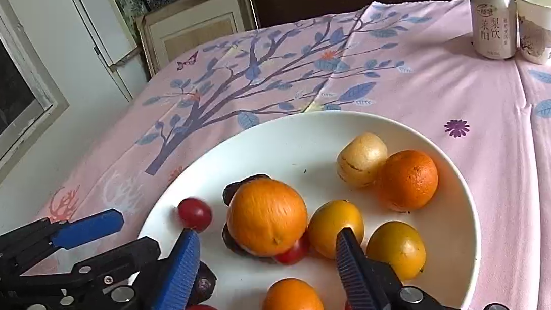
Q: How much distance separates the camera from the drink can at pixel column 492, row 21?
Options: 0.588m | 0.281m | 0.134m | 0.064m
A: 0.281m
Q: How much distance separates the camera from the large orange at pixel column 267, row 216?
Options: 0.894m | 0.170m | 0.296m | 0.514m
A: 0.170m
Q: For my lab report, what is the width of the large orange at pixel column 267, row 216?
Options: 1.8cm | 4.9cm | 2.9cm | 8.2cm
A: 4.9cm
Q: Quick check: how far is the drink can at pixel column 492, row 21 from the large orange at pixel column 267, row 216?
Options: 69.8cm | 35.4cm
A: 35.4cm
